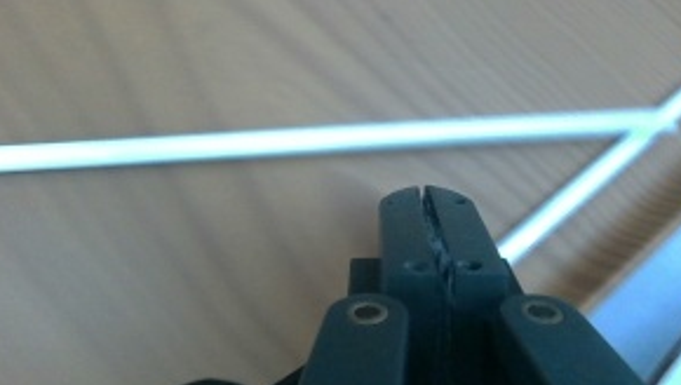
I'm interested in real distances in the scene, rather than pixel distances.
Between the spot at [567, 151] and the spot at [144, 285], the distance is 4 inches.
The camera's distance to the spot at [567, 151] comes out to 5 inches.
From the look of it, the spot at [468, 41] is 5 inches from the camera.
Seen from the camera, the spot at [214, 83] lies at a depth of 5 inches.
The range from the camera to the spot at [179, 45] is 5 inches.
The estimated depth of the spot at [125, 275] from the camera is 5 inches.
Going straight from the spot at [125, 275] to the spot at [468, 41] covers 4 inches.
